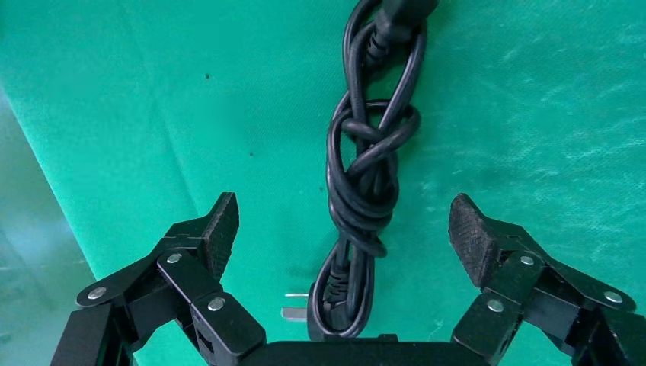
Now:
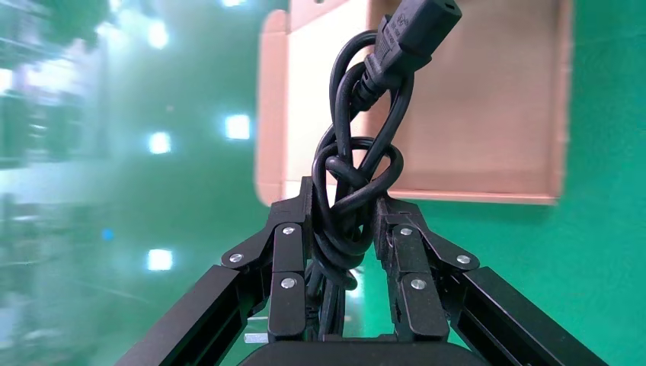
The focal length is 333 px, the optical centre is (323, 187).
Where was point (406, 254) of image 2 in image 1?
on the gripper
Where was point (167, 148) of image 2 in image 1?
out of view
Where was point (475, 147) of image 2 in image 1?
out of view
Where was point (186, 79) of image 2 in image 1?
out of view
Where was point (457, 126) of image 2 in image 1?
out of view
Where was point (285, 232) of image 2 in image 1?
on the gripper
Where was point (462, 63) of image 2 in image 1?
out of view
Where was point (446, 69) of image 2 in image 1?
out of view
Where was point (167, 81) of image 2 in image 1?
out of view
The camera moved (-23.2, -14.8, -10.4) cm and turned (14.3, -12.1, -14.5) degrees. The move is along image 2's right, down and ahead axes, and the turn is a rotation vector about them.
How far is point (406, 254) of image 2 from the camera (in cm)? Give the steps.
In image 1: it moves with the camera, so can't triangulate
Estimated depth ~ 10.9 cm
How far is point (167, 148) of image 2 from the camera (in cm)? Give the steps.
In image 1: out of view, so can't triangulate
Estimated depth ~ 64.4 cm
